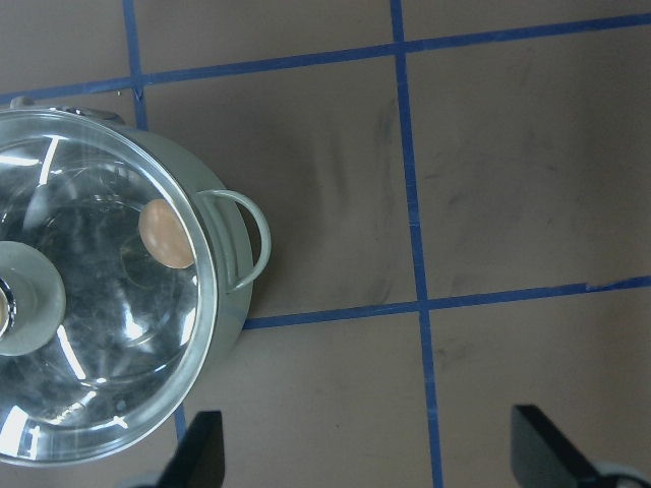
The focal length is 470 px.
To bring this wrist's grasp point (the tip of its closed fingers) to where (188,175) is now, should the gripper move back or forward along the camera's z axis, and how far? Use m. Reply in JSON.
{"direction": "forward", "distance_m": 0.157}

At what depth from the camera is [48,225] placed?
39.2 cm

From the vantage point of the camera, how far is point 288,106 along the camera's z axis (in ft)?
1.413

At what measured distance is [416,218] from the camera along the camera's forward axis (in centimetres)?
43.7

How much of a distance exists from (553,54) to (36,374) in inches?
20.19

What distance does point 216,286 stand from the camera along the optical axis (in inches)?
11.96

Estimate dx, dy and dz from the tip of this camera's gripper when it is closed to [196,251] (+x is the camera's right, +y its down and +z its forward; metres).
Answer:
(-0.099, -0.053, 0.148)

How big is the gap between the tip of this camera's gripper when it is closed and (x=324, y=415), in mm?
313

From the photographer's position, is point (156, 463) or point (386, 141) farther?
point (156, 463)

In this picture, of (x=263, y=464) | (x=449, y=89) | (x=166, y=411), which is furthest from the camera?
(x=263, y=464)

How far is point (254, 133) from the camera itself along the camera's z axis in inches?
17.05

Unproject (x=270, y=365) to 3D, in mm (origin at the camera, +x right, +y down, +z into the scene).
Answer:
(-59, 119, 450)

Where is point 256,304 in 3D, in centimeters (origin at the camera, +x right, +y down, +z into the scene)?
(-7.1, 6.0, 44.5)

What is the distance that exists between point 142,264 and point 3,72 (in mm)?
229

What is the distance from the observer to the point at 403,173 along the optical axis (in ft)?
1.422

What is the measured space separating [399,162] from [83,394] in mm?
325

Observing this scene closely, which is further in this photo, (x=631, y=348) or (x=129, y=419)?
(x=631, y=348)

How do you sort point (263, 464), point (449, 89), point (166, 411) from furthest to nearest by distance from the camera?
point (263, 464)
point (449, 89)
point (166, 411)

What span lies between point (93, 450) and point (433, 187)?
341 millimetres

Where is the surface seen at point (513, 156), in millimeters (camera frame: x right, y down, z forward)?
(166, -78, 431)

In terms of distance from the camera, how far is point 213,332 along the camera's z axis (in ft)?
1.006

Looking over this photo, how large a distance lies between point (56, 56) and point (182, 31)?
0.392 ft

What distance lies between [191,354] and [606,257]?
37.5cm

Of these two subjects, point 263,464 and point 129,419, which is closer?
point 129,419

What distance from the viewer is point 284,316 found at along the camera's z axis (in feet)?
1.462

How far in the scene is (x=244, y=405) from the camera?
1.488 ft

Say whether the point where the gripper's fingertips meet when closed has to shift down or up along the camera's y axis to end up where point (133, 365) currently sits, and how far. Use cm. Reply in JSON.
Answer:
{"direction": "down", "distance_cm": 4.3}
